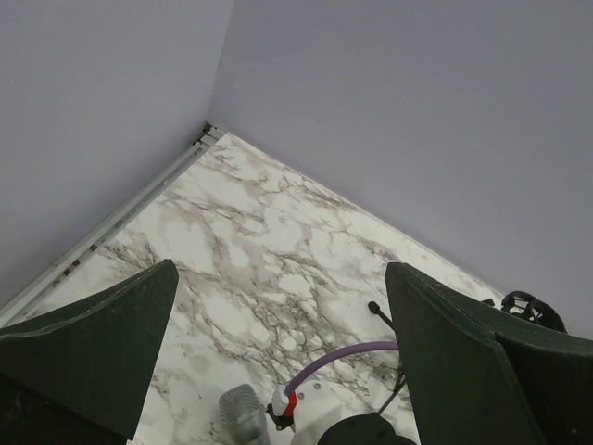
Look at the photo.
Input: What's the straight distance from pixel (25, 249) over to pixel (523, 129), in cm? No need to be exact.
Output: They're about 72 centimetres apart.
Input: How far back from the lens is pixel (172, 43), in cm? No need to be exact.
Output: Roughly 49 centimetres.
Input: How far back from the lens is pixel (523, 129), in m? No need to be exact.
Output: Close to 0.57 metres.
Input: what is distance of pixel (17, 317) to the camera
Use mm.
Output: 416 millimetres, roughly.
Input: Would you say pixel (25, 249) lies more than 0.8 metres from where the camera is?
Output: No.
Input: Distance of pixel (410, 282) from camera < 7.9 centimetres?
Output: No.
